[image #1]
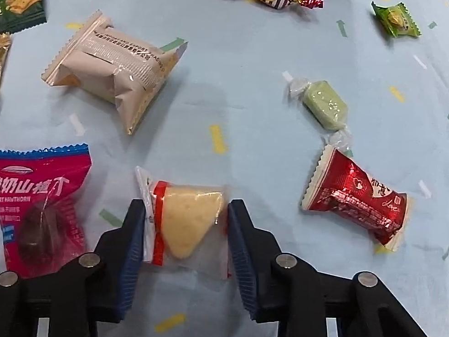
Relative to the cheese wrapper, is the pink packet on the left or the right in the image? left
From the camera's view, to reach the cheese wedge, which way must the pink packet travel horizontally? right
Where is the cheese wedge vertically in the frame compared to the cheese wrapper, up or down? down
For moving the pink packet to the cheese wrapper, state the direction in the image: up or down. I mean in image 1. up
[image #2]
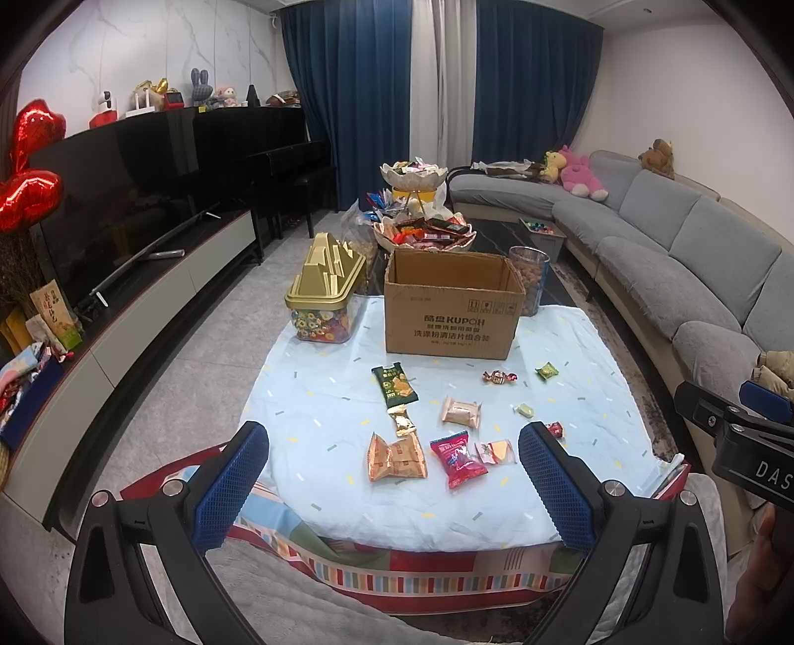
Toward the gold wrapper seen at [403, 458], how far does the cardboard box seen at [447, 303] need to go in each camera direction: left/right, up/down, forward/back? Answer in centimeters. left by 7.4 centimeters, down by 21.0 centimeters and back by 11.2 centimeters
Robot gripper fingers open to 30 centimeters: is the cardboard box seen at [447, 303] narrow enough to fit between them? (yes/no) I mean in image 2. yes
